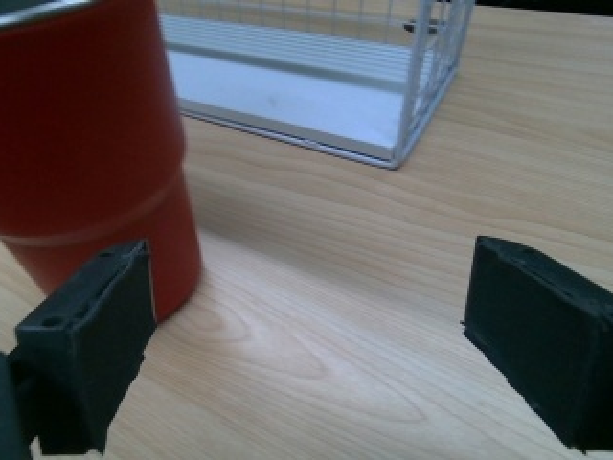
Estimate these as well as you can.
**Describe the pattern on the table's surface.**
It has a wavy, light wood-grain pattern.

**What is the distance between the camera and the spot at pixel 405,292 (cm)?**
19.8cm

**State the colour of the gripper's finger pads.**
Black

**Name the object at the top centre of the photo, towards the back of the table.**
It is a wire basket with a flat, pale base.

